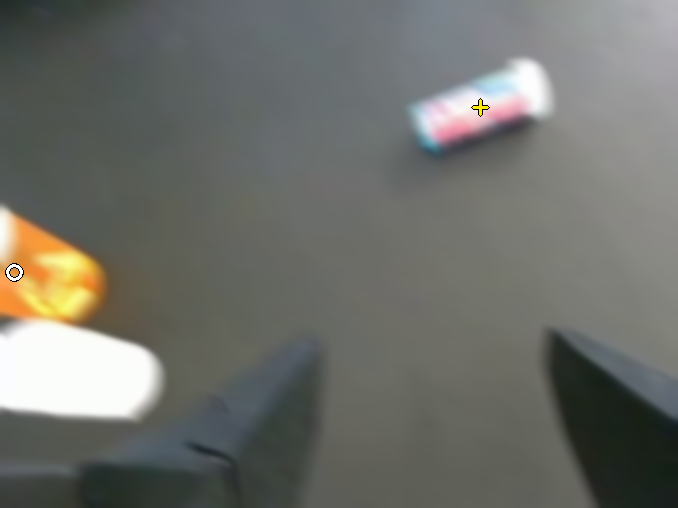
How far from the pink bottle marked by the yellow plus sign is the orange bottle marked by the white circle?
~0.214 m

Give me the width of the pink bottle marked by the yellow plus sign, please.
~0.022 m

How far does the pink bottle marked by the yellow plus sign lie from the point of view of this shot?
~0.241 m

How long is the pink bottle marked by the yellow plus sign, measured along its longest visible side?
~0.066 m

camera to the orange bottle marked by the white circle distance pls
~0.196 m

